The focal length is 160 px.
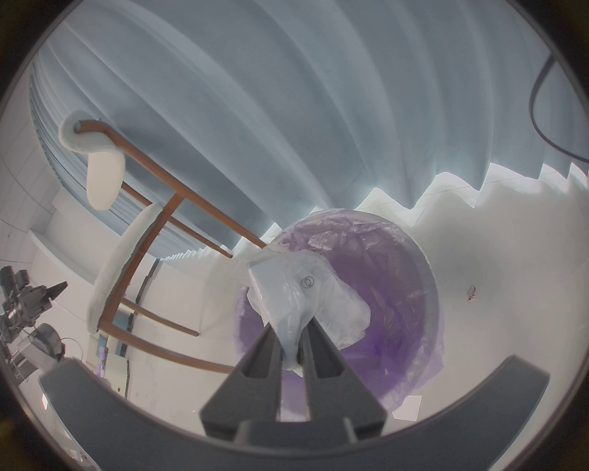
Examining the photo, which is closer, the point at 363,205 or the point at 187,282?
the point at 363,205

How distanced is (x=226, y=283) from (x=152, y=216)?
1.540 feet

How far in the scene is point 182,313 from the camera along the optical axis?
0.811 m

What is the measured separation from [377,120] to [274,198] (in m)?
0.366

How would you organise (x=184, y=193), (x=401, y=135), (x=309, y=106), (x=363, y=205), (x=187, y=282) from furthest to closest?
(x=187, y=282) > (x=363, y=205) > (x=184, y=193) > (x=309, y=106) > (x=401, y=135)

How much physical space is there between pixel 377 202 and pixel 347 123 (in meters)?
0.258

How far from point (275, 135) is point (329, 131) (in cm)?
12.4

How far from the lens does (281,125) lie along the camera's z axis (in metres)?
0.298

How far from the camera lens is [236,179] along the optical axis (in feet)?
1.448

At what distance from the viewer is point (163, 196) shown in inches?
21.49

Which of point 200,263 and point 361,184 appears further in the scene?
point 200,263

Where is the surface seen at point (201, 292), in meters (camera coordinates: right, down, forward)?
(-0.527, 0.325, 0.792)

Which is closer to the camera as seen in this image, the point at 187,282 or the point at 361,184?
the point at 361,184

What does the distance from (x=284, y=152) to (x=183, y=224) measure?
0.553 meters

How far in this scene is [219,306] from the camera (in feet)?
2.040

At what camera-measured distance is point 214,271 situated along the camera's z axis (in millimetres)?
820

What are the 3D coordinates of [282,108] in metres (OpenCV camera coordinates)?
(-0.022, -0.265, 0.277)

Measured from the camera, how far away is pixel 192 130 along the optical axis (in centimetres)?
31.9

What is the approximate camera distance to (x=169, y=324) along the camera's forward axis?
1.645 ft

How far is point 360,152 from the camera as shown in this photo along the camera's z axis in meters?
0.353

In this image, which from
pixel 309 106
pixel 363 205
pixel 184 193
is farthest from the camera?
pixel 363 205

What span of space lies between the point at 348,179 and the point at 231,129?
0.340 m

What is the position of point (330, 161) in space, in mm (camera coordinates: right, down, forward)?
(92, -182, 365)
